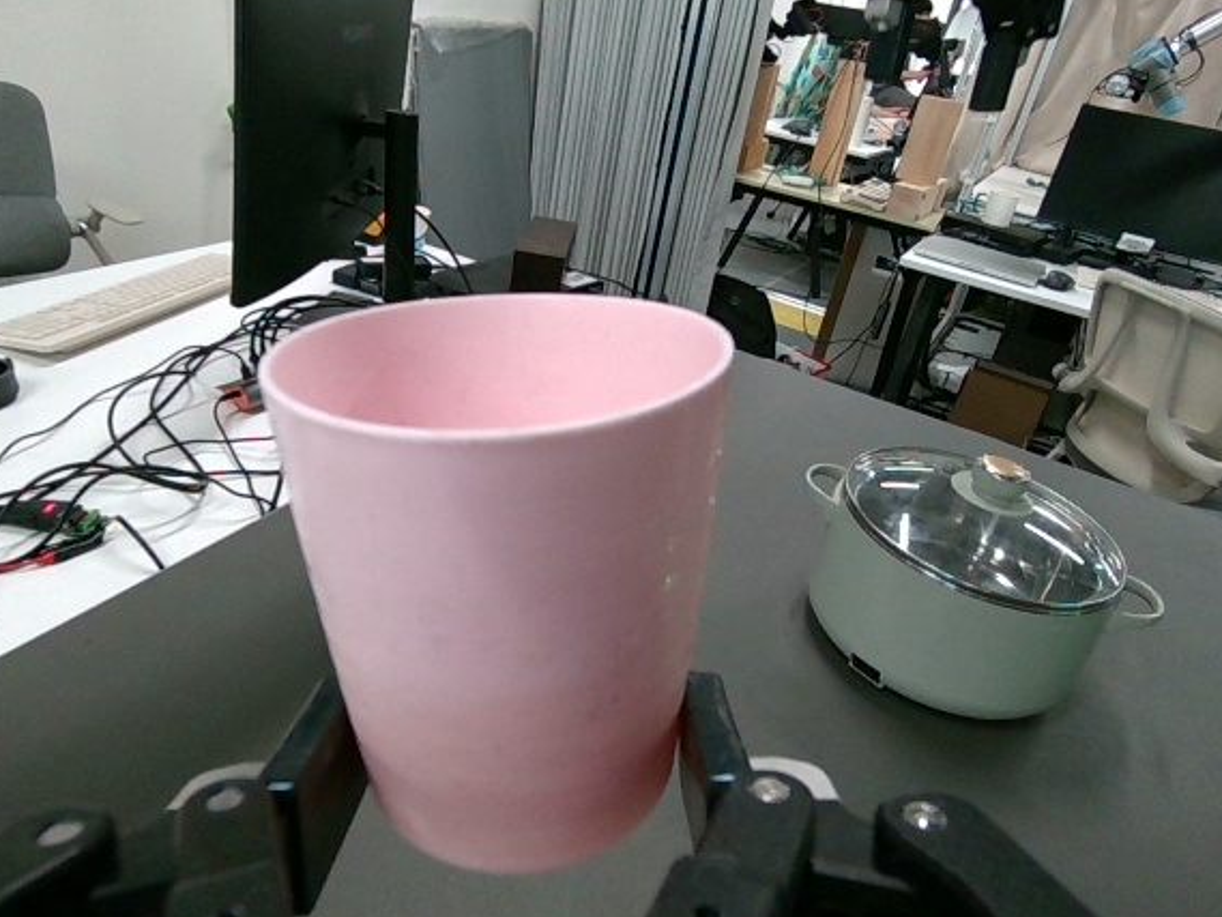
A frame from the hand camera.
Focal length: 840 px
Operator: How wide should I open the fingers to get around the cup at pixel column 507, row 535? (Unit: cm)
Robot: 5.6 centimetres
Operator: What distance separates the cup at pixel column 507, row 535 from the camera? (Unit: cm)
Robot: 10.0 centimetres
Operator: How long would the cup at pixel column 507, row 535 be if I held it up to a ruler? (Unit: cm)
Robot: 9.8 centimetres
